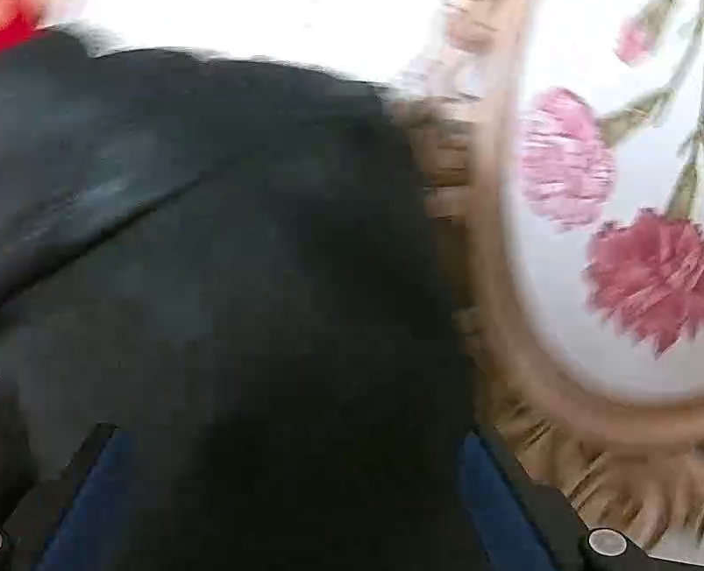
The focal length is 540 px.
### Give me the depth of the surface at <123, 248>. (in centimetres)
14.5 cm

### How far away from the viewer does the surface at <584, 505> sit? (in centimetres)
16.6 cm

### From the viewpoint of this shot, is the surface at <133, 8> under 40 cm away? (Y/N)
Y

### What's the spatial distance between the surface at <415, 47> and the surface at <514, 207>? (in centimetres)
7.6 cm

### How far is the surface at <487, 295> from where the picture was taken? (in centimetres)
18.9 cm

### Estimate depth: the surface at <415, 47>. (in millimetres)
200 mm

